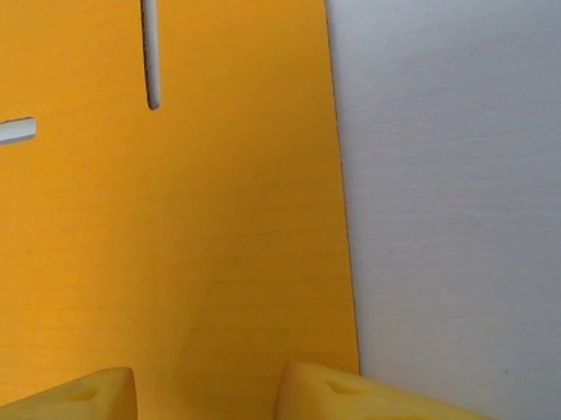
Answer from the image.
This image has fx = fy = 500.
1. From the fingertips, how would one move along the gripper's axes to arrive at the sheet at column 91, row 227?
3 cm left, then 2 cm up, then 3 cm forward
